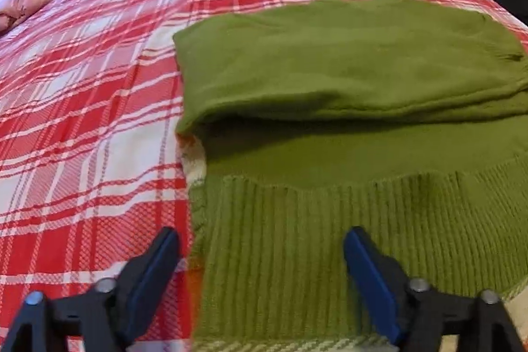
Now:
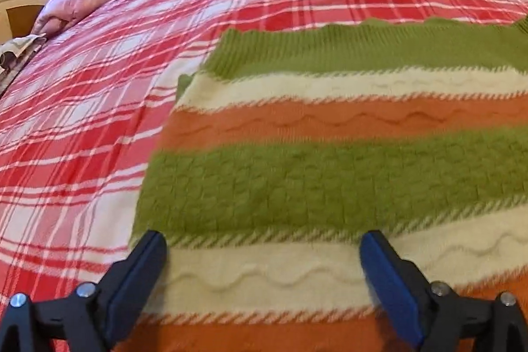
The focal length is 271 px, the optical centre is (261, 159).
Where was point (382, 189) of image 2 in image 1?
[371, 92]
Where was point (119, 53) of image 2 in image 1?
[88, 33]
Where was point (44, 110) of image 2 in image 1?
[12, 91]
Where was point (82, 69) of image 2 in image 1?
[48, 51]
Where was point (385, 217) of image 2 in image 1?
[380, 107]
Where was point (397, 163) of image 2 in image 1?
[376, 78]
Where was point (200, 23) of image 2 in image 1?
[171, 2]
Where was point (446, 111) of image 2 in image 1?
[403, 50]
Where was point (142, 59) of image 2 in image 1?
[117, 34]
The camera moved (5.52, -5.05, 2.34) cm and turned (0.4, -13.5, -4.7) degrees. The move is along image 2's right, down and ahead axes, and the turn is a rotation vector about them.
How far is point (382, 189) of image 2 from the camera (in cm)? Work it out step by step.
Same point in image 1: (371, 92)
Lens distortion: too large to triangulate
Depth ≈ 12.0 cm
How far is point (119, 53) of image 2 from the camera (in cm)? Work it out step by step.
Same point in image 1: (88, 33)
Lens distortion: too large to triangulate
Depth ≈ 37.8 cm
